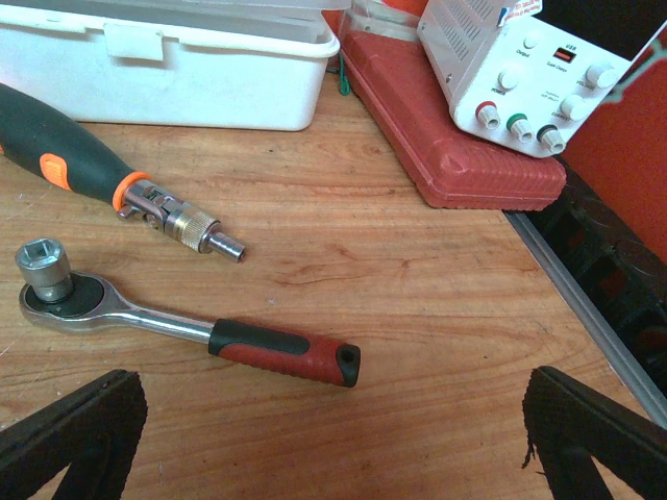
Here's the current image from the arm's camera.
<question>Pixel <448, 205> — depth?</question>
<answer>11.5 in</answer>
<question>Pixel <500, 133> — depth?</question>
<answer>11.2 in</answer>
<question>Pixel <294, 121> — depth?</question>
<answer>12.4 in</answer>
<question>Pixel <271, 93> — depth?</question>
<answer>11.5 in</answer>
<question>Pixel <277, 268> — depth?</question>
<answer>8.9 in</answer>
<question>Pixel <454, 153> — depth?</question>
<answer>10.8 in</answer>
